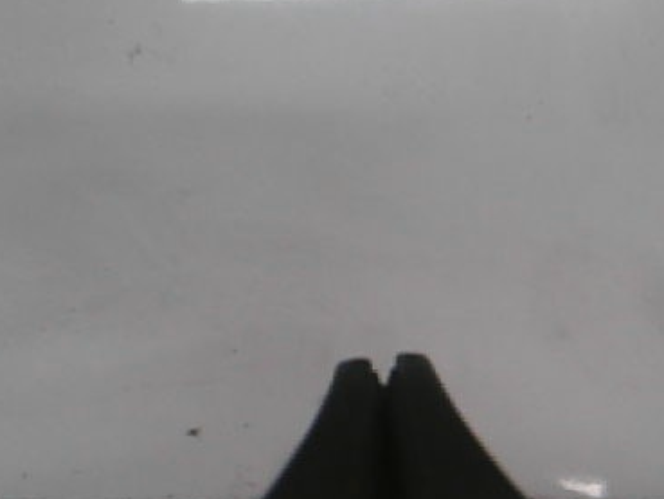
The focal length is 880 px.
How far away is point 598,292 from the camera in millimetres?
149

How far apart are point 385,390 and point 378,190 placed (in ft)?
0.184

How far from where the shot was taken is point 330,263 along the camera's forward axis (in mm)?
153

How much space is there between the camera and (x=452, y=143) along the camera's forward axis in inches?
6.06

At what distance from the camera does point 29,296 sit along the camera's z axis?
15.6cm

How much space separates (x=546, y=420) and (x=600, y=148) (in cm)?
4.8

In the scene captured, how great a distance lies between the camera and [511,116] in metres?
0.154

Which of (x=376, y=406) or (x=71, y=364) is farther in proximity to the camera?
(x=71, y=364)

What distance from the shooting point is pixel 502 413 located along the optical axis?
149mm

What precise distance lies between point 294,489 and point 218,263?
0.075 meters

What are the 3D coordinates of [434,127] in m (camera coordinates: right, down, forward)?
(0.018, -0.022, 0.154)

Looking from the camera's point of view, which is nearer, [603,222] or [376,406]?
[376,406]

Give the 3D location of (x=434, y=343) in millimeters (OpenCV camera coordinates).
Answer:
(17, 16, 150)

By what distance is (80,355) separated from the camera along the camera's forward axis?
0.154 m

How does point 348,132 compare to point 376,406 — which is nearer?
point 376,406

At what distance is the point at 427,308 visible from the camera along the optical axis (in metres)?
0.151

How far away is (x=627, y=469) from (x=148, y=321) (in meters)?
0.084

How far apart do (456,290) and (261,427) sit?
40 mm

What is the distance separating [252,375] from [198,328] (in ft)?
0.040

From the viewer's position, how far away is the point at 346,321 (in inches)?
5.98

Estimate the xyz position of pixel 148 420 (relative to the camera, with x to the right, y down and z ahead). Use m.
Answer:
(-0.030, 0.028, 0.152)
